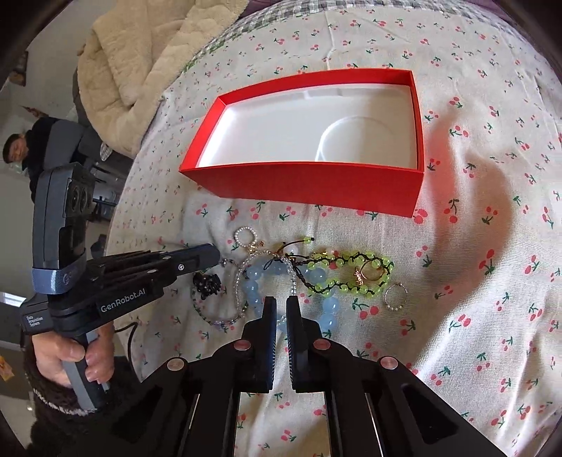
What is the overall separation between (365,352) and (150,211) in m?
0.317

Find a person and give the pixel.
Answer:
(21, 150)

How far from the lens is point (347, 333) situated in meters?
0.132

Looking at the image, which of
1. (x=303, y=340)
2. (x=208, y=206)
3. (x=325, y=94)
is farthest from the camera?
(x=208, y=206)

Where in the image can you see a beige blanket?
[140, 59]

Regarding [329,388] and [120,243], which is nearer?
[329,388]

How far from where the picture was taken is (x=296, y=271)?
0.516 ft

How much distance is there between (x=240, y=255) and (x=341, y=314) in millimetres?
96

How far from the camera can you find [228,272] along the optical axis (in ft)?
0.609

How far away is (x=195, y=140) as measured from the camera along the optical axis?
0.165m

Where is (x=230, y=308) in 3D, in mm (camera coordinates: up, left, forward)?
(-52, 43, 175)

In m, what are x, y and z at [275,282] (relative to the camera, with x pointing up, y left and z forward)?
(-0.027, 0.005, 0.164)

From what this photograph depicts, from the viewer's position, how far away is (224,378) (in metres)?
0.061

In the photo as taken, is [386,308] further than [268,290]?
No

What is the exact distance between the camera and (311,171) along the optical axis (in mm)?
112

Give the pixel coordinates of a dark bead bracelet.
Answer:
(207, 285)

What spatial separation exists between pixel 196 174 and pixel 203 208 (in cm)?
5.3

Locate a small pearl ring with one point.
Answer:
[243, 235]

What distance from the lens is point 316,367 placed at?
71 mm

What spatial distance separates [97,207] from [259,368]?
6.870 feet

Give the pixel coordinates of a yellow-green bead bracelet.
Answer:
(347, 269)

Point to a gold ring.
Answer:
(369,273)

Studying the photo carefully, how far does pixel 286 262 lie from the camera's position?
0.533ft
